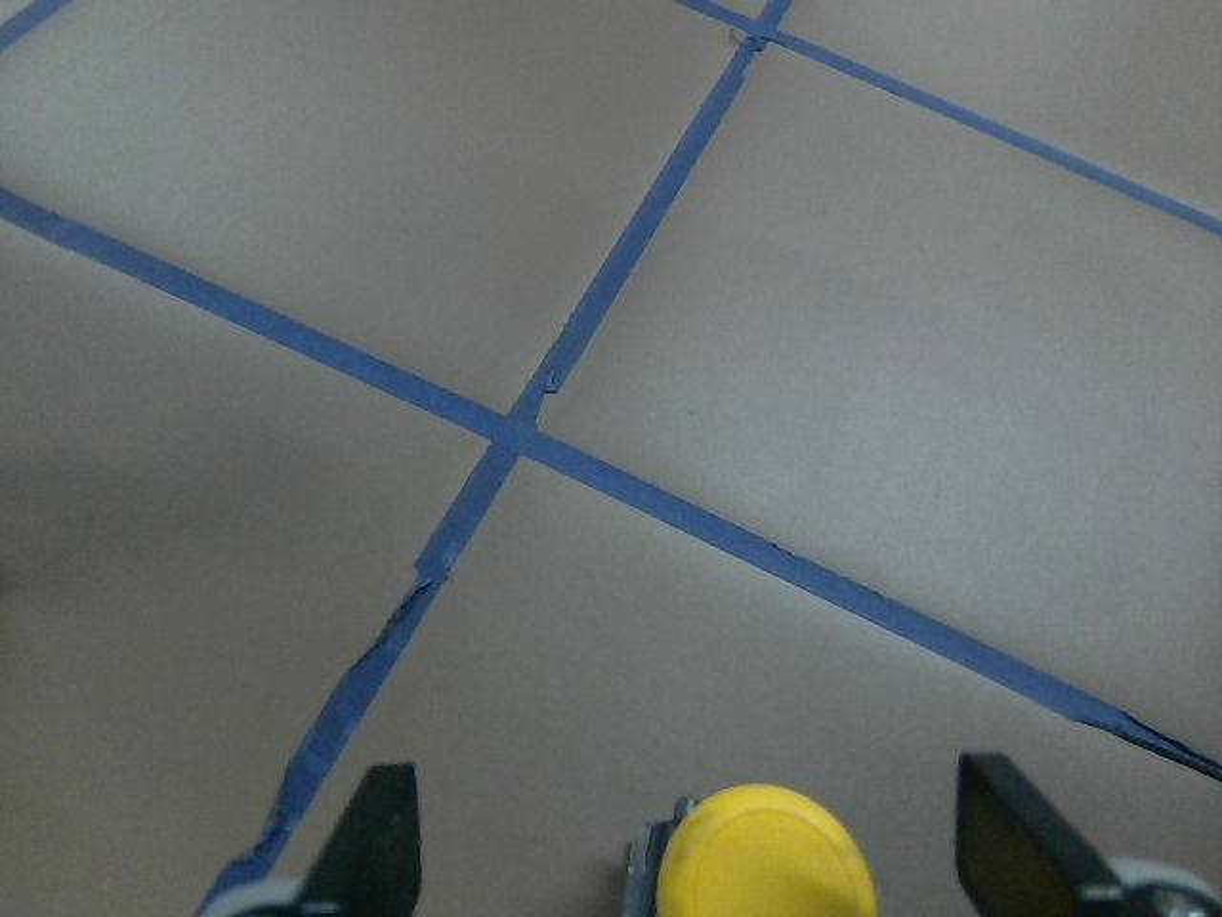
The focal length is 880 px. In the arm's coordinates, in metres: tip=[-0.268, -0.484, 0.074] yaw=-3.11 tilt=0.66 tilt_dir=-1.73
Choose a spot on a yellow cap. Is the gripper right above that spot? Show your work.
Yellow cap: pixel (768, 864)
Where the gripper would land: (624, 847)
Error right in the image ≈ 0.014 m
Error up in the image ≈ -0.013 m
Image right, in the arm's axes = (cos(yaw), sin(yaw)) = (cos(-3.11), sin(-3.11)) = (-1.000, -0.032)
Image up, in the arm's axes = (-sin(yaw), cos(yaw)) = (0.032, -1.000)
Move = error right × image right + error up × image up = 0.014 × (-1.000, -0.032) + (-0.013) × (0.032, -1.000) = (-0.014, 0.013) m
Target = tip + move = (-0.268, -0.484) + (-0.014, 0.013) = (-0.282, -0.471) m
Distance to move = √((-0.014)² + 0.013²) = 0.019 m
Lined up (within 0.02 m)? 0.019 < 0.02, so yes
